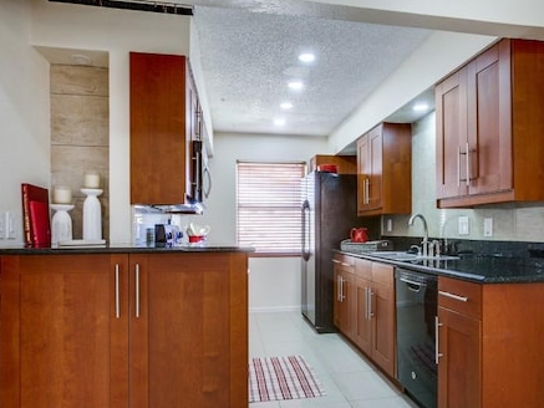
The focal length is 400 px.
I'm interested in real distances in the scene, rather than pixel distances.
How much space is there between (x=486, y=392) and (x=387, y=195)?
2.30 metres

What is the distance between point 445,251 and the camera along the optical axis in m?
3.22

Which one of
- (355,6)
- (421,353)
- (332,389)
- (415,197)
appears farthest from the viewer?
(415,197)

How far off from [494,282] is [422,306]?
647 mm

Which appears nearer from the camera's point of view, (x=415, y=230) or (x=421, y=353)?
(x=421, y=353)

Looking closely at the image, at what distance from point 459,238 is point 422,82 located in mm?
1235

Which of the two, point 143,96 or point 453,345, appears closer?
point 453,345

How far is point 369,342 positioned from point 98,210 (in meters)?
2.29

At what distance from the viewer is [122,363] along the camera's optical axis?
6.33 feet

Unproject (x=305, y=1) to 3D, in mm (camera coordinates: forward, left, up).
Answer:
(1778, -151, 864)

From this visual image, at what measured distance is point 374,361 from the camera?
313 centimetres

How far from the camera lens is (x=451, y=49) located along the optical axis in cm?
264

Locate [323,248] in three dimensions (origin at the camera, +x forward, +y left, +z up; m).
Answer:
(4.51, -0.59, -0.51)

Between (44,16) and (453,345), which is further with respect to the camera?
(44,16)

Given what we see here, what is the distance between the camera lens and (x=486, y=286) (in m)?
1.74

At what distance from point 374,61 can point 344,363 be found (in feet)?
8.49

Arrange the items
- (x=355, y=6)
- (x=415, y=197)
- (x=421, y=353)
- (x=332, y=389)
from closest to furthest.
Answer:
1. (x=355, y=6)
2. (x=421, y=353)
3. (x=332, y=389)
4. (x=415, y=197)

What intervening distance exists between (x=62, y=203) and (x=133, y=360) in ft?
3.39

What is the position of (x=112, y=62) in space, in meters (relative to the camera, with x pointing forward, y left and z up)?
(2.52, 0.94, 0.83)

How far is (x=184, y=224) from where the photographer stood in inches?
190

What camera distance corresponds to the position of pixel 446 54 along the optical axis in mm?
2696

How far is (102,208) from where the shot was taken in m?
2.56

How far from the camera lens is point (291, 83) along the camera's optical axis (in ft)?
12.7
